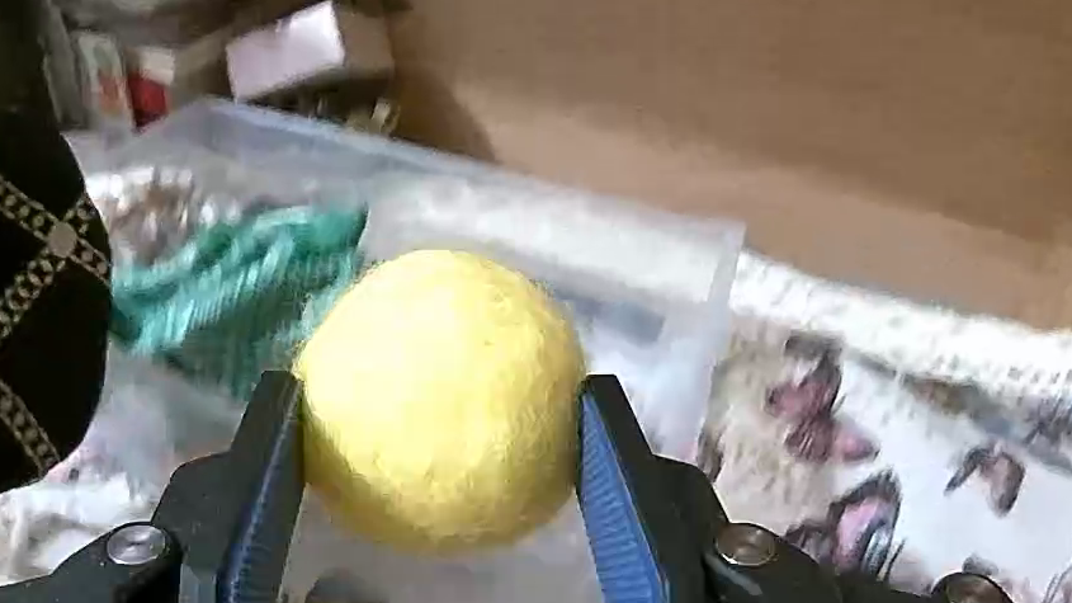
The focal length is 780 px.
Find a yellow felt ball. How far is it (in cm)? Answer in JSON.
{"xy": [443, 394], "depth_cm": 10.7}
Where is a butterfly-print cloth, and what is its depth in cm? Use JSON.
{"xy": [900, 508], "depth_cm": 24.0}
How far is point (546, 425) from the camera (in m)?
0.109
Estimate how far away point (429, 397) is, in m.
0.107
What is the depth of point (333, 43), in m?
0.407
